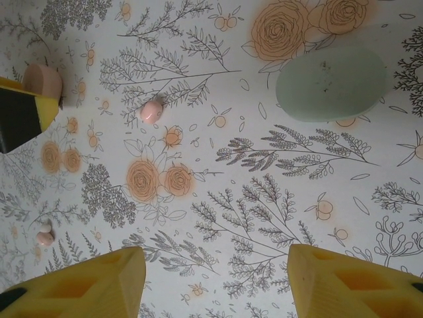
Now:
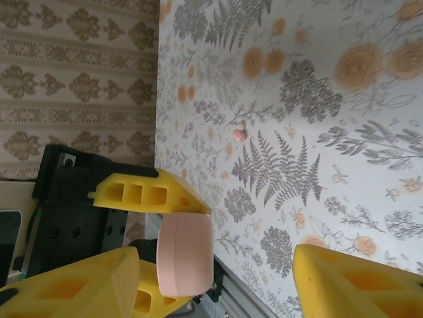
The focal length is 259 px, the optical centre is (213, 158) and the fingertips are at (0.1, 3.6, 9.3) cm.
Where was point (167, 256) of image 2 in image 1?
out of view
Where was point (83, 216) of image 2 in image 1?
out of view
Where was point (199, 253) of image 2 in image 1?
out of view
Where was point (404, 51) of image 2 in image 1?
[173, 172]
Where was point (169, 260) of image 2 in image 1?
out of view
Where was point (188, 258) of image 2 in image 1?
out of view
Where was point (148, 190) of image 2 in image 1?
out of view
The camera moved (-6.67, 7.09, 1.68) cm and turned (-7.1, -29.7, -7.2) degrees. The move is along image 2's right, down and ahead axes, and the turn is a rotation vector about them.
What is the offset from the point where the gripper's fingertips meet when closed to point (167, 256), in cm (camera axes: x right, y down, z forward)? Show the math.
Same point in image 1: out of view, so can't triangulate
Depth ≈ 12.2 cm
Right of the camera = (x - centre x) * depth / focal length = (167 - 213) * 12.2 / 259 = -2.2 cm
Down from the camera = (y - centre y) * depth / focal length = (256 - 158) * 12.2 / 259 = 4.6 cm
From the fingertips = (right, down, depth) - fingertips = (-2.2, 4.6, 12.2) - (0.1, 3.6, 9.3) = (-2.3, 1.0, 2.9) cm
If I closed now, would that point be between the fingertips? no
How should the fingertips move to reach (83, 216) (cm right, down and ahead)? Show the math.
Same point in image 1: out of view, so can't triangulate
Depth ≈ 16.3 cm
Right of the camera = (x - centre x) * depth / focal length = (83 - 213) * 16.3 / 259 = -8.2 cm
Down from the camera = (y - centre y) * depth / focal length = (216 - 158) * 16.3 / 259 = 3.7 cm
From the fingertips = (right, down, depth) - fingertips = (-8.2, 3.7, 16.3) - (0.1, 3.6, 9.3) = (-8.3, 0.1, 7.0) cm
If I closed now, would that point be between the fingertips? no
